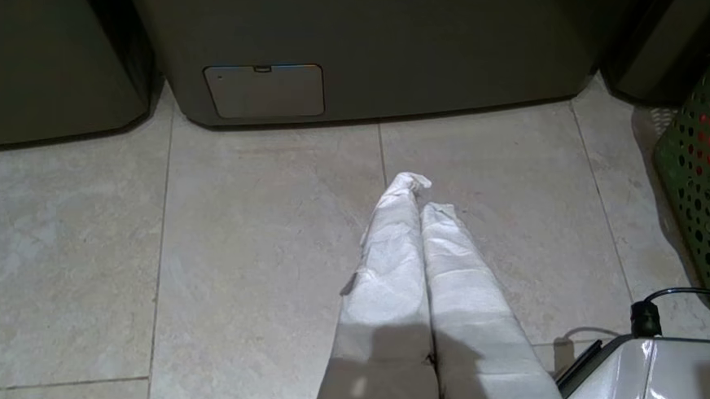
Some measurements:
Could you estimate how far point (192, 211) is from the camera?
Roughly 82.3 cm.
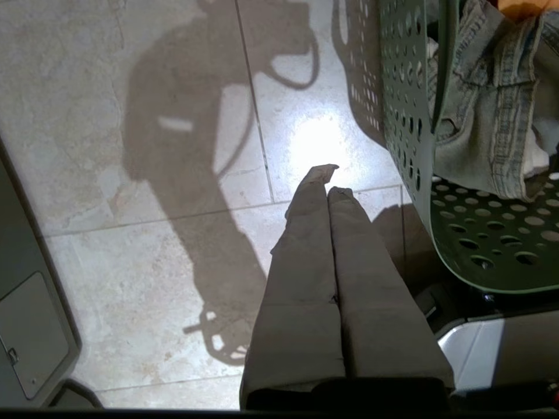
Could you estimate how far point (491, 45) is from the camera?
Roughly 40.1 cm.
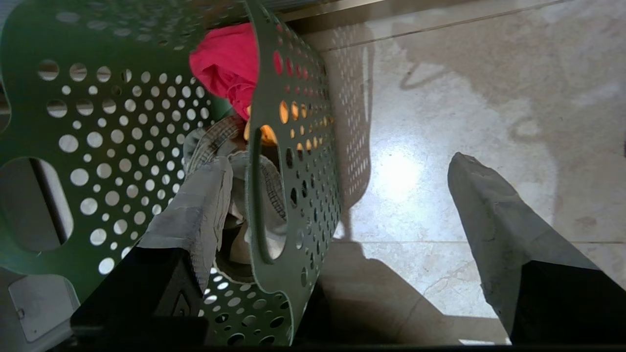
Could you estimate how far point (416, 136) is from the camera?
Roughly 51.0 cm.
